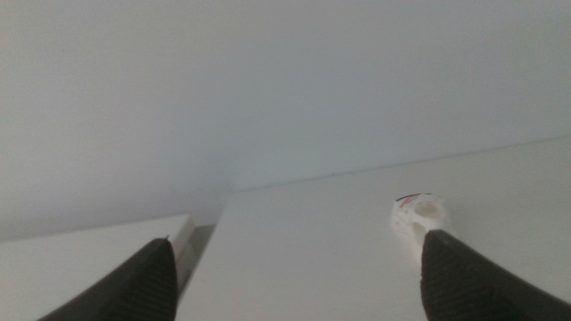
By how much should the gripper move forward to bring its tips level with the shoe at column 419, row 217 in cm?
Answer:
28.7
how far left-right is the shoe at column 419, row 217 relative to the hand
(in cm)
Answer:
right 14.3
